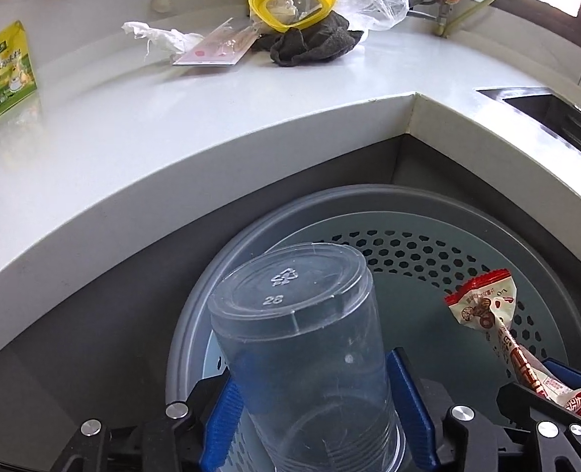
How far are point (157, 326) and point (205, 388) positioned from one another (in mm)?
112

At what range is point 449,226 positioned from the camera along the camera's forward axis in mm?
214

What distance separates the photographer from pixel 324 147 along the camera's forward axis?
180mm

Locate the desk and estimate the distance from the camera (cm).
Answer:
[130, 142], 14.2 cm

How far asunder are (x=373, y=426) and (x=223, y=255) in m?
0.12

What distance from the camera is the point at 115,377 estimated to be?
0.17 m

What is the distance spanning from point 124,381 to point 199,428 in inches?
6.01

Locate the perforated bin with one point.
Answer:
(420, 262)

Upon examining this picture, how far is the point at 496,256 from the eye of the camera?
19.8cm

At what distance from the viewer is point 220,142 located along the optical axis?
0.442ft

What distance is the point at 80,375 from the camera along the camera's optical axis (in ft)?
0.48

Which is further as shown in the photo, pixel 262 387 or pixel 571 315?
pixel 571 315

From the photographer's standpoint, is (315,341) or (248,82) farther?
(248,82)

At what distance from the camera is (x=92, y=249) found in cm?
11.8

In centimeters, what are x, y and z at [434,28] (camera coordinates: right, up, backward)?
(33.8, 54.2, -57.5)

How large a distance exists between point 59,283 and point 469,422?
0.17 metres

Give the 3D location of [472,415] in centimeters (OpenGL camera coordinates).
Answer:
(4.9, -4.8, -6.1)

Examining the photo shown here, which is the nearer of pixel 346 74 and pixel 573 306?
pixel 573 306

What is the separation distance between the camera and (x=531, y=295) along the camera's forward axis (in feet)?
0.57
